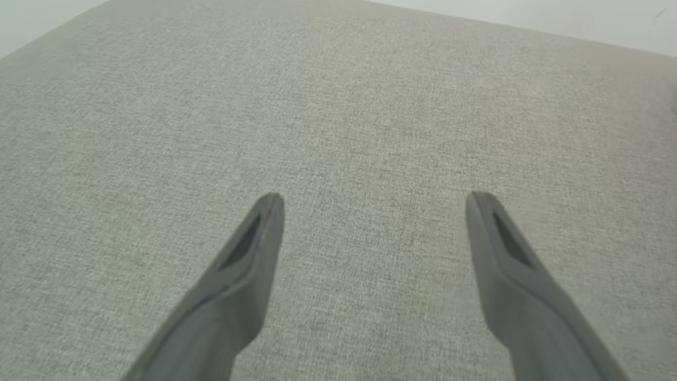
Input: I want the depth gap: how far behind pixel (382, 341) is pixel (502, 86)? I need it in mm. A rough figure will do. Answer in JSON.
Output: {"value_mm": 132}
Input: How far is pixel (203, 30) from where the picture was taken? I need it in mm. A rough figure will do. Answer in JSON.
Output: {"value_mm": 365}
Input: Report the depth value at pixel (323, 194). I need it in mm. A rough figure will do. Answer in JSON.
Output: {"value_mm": 229}
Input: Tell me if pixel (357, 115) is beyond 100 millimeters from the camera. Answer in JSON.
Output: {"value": true}
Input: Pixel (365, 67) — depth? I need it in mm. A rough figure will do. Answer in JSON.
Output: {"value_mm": 321}
